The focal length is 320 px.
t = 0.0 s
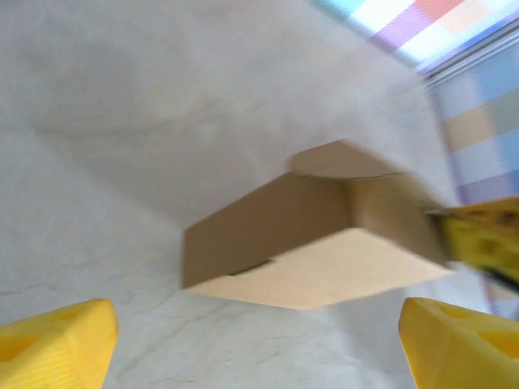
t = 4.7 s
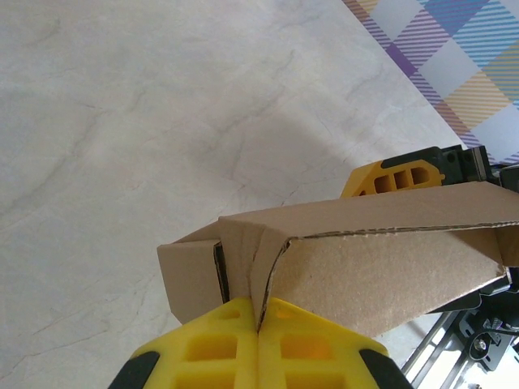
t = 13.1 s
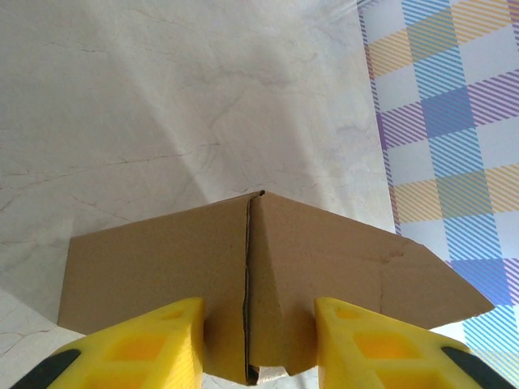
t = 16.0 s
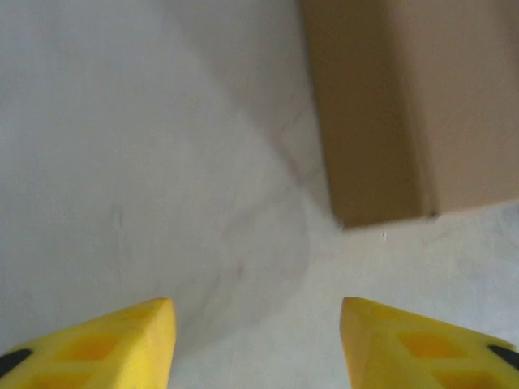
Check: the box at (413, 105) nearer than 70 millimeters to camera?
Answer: no
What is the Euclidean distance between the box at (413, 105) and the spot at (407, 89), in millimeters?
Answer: The distance is about 7 millimeters.
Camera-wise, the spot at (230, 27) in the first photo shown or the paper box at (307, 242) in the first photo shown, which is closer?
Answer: The paper box at (307, 242) in the first photo shown, by the look of it.
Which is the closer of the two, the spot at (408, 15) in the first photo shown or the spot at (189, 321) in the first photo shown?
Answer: The spot at (189, 321) in the first photo shown is nearer.
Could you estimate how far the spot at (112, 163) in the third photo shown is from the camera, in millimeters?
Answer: Approximately 219 millimeters.
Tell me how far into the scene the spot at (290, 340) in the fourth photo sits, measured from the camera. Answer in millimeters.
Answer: Its depth is about 141 millimeters.
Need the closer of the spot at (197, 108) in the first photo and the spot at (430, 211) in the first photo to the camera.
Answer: The spot at (430, 211) in the first photo is nearer.
